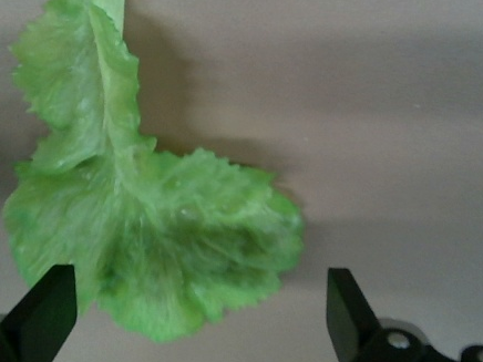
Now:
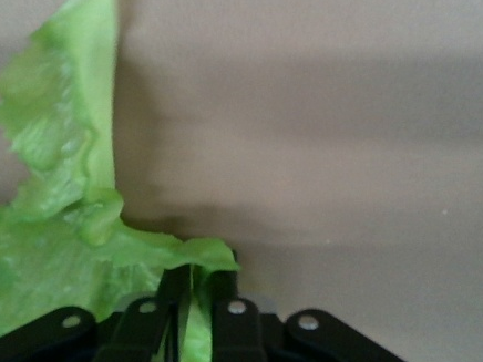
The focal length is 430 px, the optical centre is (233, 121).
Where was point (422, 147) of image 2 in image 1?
[395, 44]
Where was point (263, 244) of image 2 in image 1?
[247, 145]
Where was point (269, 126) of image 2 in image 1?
[249, 27]
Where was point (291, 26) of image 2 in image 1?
out of view
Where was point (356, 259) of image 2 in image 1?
[335, 157]
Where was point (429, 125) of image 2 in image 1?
[401, 21]
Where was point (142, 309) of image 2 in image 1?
on the gripper
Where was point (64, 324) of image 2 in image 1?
on the gripper
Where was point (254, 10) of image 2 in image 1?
out of view
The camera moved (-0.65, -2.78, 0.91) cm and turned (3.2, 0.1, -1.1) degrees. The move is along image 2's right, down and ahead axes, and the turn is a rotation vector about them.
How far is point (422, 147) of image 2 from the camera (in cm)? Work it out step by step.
Match in image 1: (395, 44)
Lens distortion: small
Without the rotation = (395, 44) rotated by (-3.2, -0.1, 1.1) degrees = (394, 72)
Parallax in y = 72 - 147 = -75 px
Pixels from centre = 72 - 121 = -49 px
Depth = (focal length · move down - pixels from centre · move ahead) / parallax = (430 · (-2.78) - (-49) · 0.91) / (-75) = (-1195.4 - (-44.59)) / (-75) = -1150.81 / (-75) = 15.3 cm
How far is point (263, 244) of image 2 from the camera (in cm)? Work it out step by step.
Match in image 1: (247, 145)
Lens distortion: small
Without the rotation = (247, 145) rotated by (-3.2, -0.1, 1.1) degrees = (246, 169)
Parallax in y = 169 - 244 = -75 px
Pixels from centre = 169 - 121 = 48 px
Depth = (focal length · move down - pixels from centre · move ahead) / parallax = (430 · (-2.78) - 48 · 0.91) / (-75) = (-1195.4 - 43.68) / (-75) = -1239.08 / (-75) = 16.5 cm
